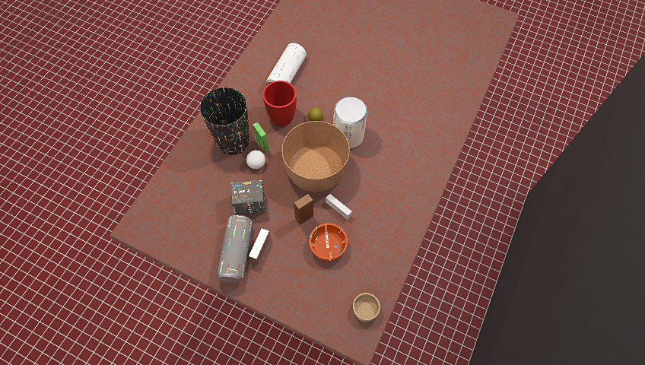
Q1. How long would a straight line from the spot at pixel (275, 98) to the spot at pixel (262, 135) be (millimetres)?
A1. 131

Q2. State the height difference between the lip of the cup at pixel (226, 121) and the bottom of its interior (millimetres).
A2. 138

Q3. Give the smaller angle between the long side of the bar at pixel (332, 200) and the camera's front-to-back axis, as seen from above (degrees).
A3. 49

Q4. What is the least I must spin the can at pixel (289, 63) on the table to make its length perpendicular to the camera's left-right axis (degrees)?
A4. 23

